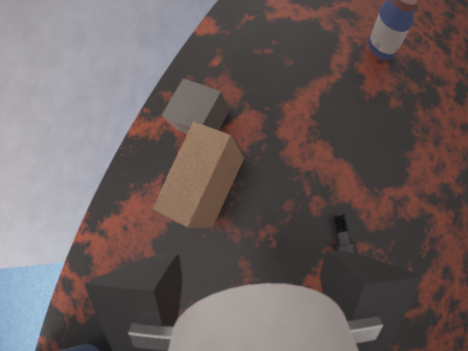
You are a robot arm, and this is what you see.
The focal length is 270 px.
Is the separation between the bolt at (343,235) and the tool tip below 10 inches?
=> yes
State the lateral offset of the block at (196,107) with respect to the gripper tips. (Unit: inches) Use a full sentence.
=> The lateral move that lines the hand up with the block at (196,107) is 2.0 inches left.
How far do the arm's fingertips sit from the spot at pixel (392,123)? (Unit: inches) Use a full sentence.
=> The spot at pixel (392,123) is located 11.2 inches from the end effector's fingertips.
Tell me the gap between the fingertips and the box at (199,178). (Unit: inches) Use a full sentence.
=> The Euclidean distance from the gripper fingertips to the box at (199,178) is 5.0 inches.
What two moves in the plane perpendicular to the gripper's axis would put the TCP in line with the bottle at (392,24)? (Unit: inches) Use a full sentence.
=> Depth aside, aligning with the bottle at (392,24) needs a move of 7.0 inches right and 7.2 inches up.
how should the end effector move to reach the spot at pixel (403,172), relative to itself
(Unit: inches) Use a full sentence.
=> Using the gripper's own axes, the move from the fingertips to the spot at pixel (403,172) is 7.9 inches right, 0.1 inches up and 6.6 inches forward.
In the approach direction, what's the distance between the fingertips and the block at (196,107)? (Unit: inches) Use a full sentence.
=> Projected onto the approach axis, the distance from the fingertips to the block at (196,107) comes to 7.7 inches.
